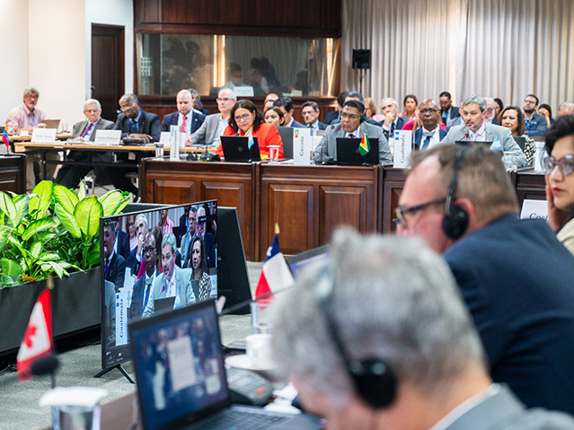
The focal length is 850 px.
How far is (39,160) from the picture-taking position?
10762 mm

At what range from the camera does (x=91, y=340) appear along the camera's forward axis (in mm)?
4726

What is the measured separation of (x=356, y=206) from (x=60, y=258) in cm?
321

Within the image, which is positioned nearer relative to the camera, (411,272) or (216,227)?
(411,272)

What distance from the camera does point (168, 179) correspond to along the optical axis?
24.3 feet

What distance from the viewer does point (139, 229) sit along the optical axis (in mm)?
3775

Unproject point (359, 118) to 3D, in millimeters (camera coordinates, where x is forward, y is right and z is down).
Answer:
(7463, 637, -842)

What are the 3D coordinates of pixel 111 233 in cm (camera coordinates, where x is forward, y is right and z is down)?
(364, -75, 8)

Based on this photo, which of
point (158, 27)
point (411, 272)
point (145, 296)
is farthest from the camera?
point (158, 27)

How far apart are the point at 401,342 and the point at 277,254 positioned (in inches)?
55.0

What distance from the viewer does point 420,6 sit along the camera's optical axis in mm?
14258

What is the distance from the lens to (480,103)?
722cm

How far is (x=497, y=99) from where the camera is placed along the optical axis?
13301mm

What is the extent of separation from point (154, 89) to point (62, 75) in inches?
60.3

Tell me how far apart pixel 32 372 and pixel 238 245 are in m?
2.41

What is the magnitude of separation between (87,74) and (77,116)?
2.13 ft

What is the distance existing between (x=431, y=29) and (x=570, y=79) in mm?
2409

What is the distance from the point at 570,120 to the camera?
8.49 feet

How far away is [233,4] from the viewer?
1402 cm

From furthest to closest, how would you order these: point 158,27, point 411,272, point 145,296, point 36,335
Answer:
point 158,27, point 145,296, point 36,335, point 411,272

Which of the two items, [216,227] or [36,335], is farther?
[216,227]

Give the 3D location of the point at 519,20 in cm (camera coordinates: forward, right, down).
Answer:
(1387, 378, -317)

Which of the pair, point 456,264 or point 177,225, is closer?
point 456,264
